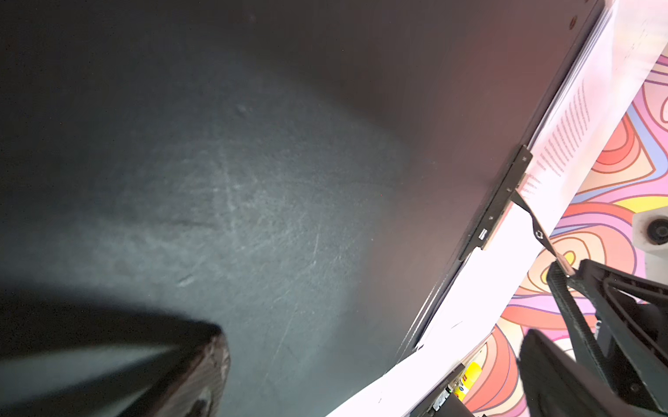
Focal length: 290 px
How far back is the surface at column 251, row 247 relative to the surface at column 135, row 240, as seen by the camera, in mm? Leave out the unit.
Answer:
20
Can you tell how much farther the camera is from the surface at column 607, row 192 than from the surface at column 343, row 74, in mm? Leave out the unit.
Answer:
500
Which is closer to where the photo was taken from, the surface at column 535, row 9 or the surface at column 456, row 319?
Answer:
surface at column 535, row 9
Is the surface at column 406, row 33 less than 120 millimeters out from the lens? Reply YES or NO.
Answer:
YES.
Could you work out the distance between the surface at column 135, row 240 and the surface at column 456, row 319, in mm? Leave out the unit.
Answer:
359
